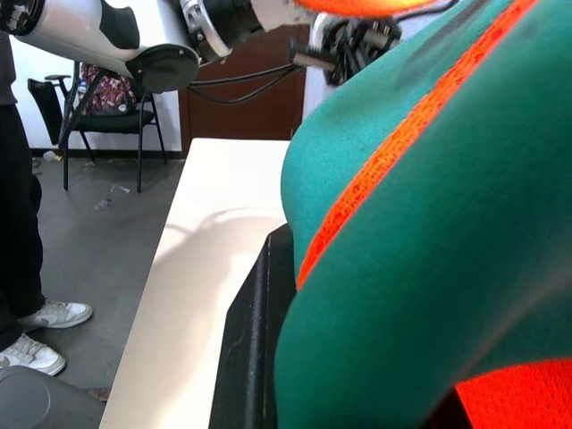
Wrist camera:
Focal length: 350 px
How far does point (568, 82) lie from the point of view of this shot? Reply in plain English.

Maybe 4.3 cm.

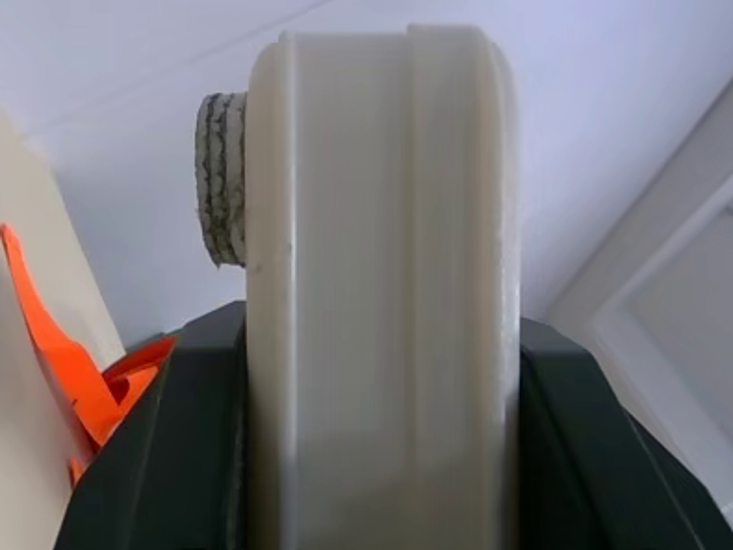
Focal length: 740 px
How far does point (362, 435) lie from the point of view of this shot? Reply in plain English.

Maybe 6.9 cm.

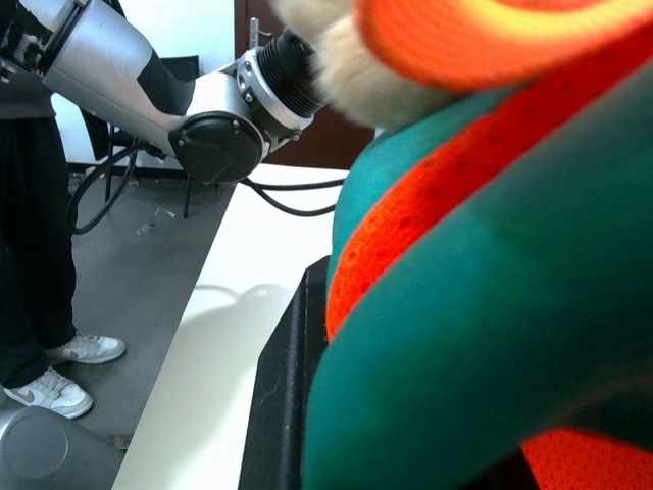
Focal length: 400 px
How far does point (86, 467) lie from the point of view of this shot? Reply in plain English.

Maybe 36.8 cm.

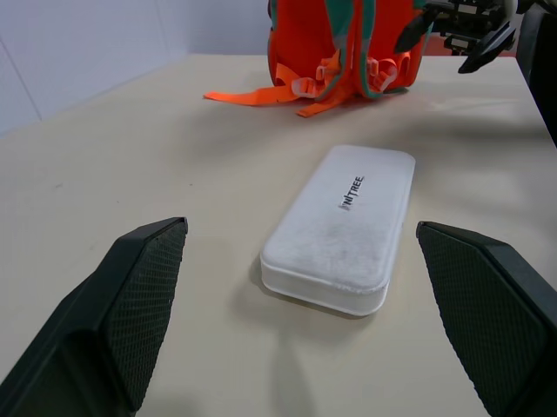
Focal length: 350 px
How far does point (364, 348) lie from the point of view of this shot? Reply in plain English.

Maybe 17.3 cm.

